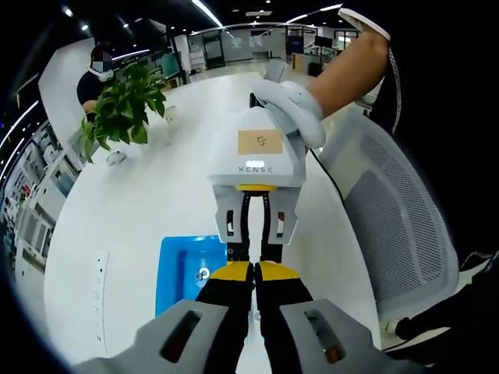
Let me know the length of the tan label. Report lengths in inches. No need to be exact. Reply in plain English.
Measured along its longest side, the tan label is about 1 in.
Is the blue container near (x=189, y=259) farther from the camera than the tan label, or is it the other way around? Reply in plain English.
Comparing the blue container near (x=189, y=259) with the tan label, the object at greater depth is the blue container.
